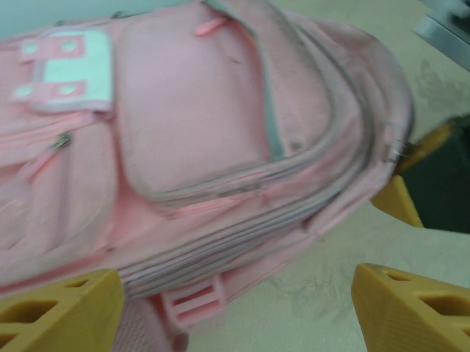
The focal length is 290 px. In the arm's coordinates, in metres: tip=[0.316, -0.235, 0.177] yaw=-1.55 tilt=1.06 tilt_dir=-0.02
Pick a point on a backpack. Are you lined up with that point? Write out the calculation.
Backpack: pixel (185, 142)
Going straight down, the gripper lands at: (225, 336)
Gap right in the image: about -0.033 m
Gap up in the image: about 0.110 m
Image right, in the arm's axes = (cos(yaw), sin(yaw)) = (cos(-1.55), sin(-1.55)) = (0.021, -1.000)
Image up, in the arm's axes = (-sin(yaw), cos(yaw)) = (1.000, 0.021)
Move = gap right * image right + gap up * image up = -0.033 * (0.021, -1.000) + 0.110 * (1.000, 0.021) = (0.109, 0.035) m
New position = tip + move = (0.316, -0.235) + (0.109, 0.035) = (0.425, -0.200) m
Distance to move = sqrt(0.109^2 + 0.035^2) = 0.114 m
Lined up (within 0.02 m)? 0.114 >= 0.02, so no
